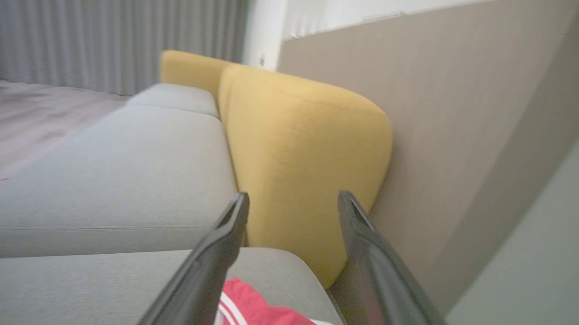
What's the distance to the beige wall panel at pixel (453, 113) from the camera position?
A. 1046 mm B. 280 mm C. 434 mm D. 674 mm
C
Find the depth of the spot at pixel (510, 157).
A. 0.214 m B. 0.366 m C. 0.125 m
B
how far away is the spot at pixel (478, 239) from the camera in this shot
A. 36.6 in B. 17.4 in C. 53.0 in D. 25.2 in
B
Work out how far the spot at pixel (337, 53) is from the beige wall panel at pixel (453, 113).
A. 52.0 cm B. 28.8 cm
A
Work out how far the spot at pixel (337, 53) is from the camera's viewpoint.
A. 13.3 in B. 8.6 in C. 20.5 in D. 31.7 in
D
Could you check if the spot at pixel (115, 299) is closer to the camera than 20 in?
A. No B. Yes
B
